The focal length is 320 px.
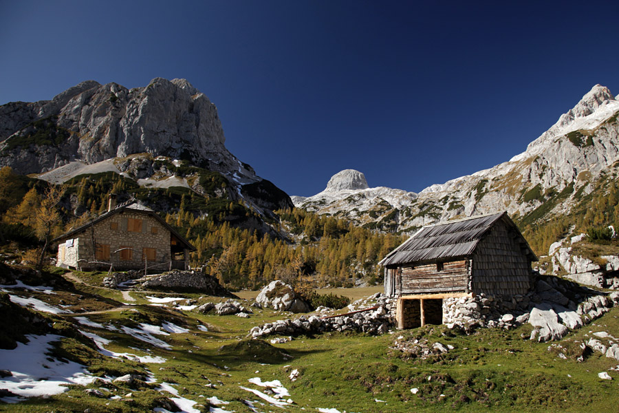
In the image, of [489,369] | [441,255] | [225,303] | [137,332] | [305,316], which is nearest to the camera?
[489,369]

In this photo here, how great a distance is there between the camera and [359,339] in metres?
23.5

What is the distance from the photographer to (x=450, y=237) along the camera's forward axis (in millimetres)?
24625

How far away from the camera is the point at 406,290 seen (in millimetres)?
25062

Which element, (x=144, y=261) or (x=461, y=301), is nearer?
(x=461, y=301)

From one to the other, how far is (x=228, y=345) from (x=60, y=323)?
379 inches

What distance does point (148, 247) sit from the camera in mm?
45281

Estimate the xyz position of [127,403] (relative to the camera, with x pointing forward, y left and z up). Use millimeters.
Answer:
(8281, 4696, -5069)

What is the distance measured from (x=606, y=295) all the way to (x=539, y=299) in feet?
13.3

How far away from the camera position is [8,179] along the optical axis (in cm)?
7800

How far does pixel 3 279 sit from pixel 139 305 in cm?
905

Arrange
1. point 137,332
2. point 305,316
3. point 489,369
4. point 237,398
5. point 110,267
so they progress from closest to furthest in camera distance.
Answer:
point 237,398 → point 489,369 → point 137,332 → point 305,316 → point 110,267

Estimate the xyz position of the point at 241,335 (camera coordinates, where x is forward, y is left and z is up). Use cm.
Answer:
(2517, 532, -1012)

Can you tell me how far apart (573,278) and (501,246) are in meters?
11.3

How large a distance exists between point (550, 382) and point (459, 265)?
372 inches

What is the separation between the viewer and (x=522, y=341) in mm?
18297

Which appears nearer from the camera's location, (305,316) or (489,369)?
(489,369)

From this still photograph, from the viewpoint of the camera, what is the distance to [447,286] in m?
22.7

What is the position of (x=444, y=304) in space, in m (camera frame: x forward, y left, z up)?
(22.56, -9.51, -6.89)

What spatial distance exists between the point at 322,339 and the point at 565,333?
14.9 metres

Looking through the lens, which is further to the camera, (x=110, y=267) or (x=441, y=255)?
(x=110, y=267)

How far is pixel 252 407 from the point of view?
1093cm

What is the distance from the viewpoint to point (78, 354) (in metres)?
11.6
